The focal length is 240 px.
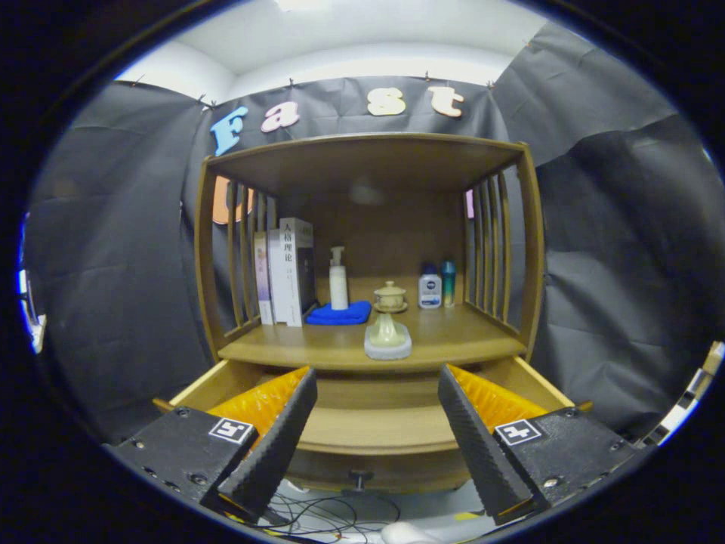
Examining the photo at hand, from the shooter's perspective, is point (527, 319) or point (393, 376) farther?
point (393, 376)

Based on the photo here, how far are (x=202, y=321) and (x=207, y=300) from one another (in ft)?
3.249

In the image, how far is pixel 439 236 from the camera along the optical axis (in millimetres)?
649

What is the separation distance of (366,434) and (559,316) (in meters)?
0.881

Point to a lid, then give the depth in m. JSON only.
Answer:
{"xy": [389, 289], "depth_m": 0.624}

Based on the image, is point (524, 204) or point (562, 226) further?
point (562, 226)

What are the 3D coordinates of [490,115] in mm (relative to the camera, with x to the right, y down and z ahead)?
(639, -949, 870)

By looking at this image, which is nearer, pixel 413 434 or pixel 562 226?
pixel 413 434

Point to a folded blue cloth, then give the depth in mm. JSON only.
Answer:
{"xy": [341, 313], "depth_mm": 547}

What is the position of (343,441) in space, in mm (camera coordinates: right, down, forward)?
(-35, 277, 263)

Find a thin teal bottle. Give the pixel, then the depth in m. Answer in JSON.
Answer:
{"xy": [448, 283], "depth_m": 0.640}

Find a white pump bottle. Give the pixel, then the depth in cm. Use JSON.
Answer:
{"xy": [338, 279], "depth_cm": 63.4}

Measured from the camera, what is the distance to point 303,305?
1.826 feet

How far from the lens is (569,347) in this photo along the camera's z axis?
23.98 inches

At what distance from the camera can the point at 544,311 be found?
781mm

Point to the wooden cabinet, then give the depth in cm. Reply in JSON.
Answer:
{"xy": [532, 249], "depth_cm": 30.0}

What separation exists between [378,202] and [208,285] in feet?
1.621

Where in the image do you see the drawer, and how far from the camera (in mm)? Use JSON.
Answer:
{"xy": [377, 431], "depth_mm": 287}

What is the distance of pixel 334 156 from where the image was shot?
37.7 cm

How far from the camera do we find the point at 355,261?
677mm

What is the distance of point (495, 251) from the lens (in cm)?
43.8

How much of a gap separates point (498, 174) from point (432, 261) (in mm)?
336

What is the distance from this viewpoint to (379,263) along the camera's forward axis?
26.47 inches
